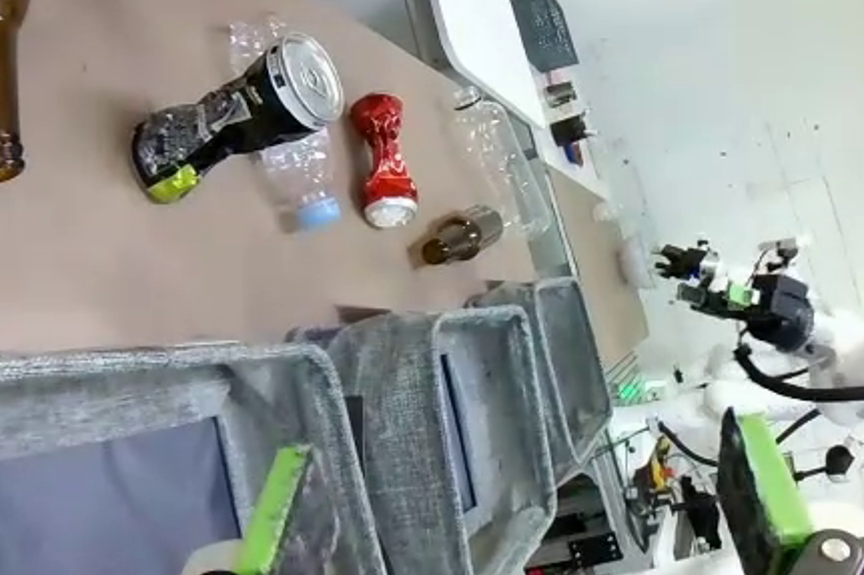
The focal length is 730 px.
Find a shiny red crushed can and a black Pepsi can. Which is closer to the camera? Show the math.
Shiny red crushed can: pixel (387, 157), depth ≈ 68.2 cm
Black Pepsi can: pixel (245, 115), depth ≈ 37.1 cm
Comparison: 37.1 < 68.2
Closer: black Pepsi can
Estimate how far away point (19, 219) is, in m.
0.305
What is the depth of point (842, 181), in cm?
311.3
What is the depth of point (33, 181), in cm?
31.9
